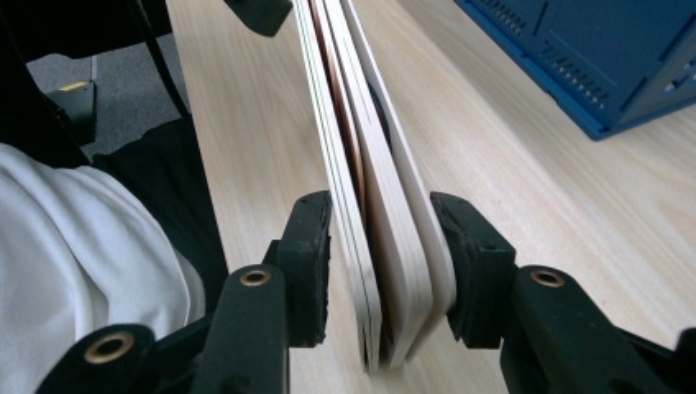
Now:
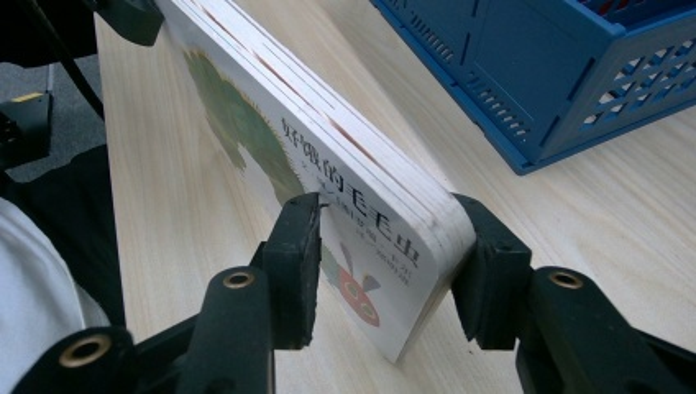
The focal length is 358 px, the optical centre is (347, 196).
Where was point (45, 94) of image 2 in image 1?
[89, 83]
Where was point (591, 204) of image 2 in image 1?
[671, 168]
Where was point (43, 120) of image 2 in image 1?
[89, 108]
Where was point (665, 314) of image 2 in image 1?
out of view
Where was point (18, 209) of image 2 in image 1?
[110, 175]
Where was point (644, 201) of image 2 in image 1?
out of view
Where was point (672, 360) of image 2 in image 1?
on the gripper
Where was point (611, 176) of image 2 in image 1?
[692, 141]
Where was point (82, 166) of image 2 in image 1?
[157, 140]
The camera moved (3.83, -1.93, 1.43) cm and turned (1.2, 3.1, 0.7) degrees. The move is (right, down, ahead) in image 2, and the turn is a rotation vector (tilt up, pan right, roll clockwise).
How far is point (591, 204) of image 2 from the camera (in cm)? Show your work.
Same point in image 1: (671, 168)
Lens distortion: small
With the camera's turn undone = (671, 168) rotated by (-1.2, -3.1, -0.7) degrees = (637, 173)
Parallax in x = 637 - 591 = 46 px
Pixels from centre = 637 - 347 = 290 px
Depth = (focal length * move right - pixels from centre * move ahead) / parallax = (358 * 3.83 - 290 * 1.43) / 46 = (1371.14 - 414.7) / 46 = 956.44 / 46 = 20.8 cm
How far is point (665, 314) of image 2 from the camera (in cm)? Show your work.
Same point in image 1: out of view, so can't triangulate
Estimated depth ~ 17.3 cm
